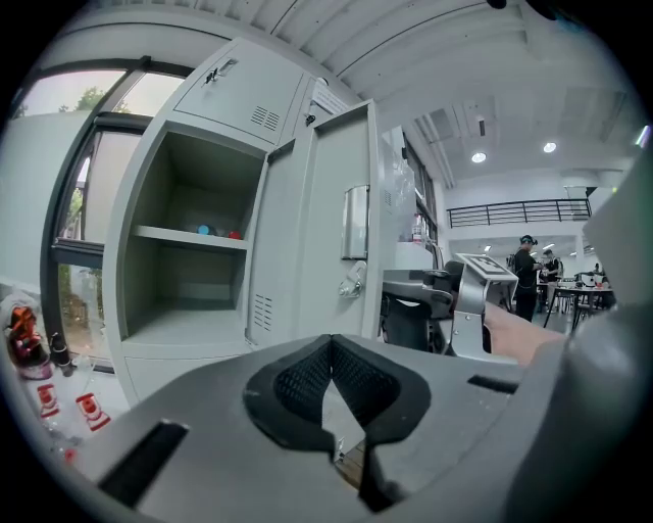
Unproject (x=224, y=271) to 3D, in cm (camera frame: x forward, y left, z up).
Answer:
(57.3, 42.7, -4.4)

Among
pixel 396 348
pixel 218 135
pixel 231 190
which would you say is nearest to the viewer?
pixel 396 348

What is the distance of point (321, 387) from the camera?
0.09 m

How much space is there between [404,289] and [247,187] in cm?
56.5

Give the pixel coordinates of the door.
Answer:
(332, 225)

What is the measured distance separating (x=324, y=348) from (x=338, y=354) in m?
0.01

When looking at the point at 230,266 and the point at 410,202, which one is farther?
the point at 410,202

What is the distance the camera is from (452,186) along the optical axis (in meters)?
5.08

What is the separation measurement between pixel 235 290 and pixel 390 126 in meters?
1.99

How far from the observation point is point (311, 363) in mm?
79

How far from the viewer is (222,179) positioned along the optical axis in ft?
1.35

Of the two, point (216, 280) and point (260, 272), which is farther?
point (216, 280)

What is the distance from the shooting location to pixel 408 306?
0.16m

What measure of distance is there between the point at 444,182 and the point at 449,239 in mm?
2406

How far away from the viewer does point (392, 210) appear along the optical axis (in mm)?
662

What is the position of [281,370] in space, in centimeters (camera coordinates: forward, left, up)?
(6.1, 2.1, -5.1)

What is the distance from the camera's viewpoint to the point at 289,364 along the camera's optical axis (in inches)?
2.62

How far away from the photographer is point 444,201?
5.19 m
